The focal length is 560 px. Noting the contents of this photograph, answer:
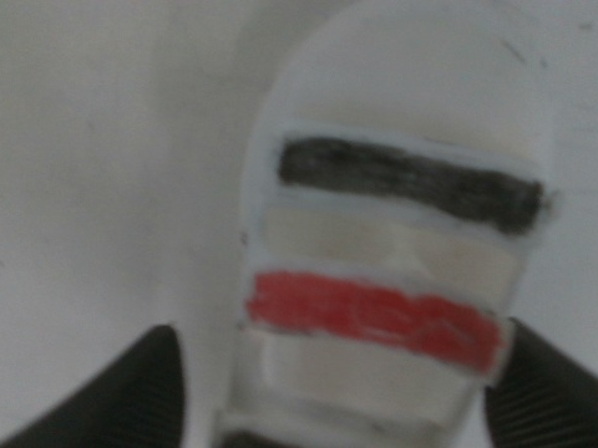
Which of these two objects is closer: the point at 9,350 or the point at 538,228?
the point at 538,228

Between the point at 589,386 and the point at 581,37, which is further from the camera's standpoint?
the point at 581,37

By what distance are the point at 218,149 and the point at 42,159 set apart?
0.137 feet

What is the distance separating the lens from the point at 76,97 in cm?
12.7

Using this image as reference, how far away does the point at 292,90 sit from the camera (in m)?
0.102

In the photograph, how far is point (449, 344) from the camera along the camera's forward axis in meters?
0.090

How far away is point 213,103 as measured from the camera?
123 mm

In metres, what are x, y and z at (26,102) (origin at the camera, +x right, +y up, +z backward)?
(-0.060, 0.027, -0.129)

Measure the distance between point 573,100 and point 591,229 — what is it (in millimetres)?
29

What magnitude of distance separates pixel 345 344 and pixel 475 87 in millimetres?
50

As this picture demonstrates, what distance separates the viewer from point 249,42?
0.385 ft

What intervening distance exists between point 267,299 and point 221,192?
42mm

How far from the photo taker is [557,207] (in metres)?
0.121

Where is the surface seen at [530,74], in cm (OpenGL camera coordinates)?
(4.6, 3.0, -11.2)

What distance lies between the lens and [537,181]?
11.9 cm

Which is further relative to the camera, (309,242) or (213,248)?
(213,248)

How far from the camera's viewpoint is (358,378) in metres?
0.093

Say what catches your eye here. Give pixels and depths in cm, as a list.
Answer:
- shoe (390, 249): 9.1 cm
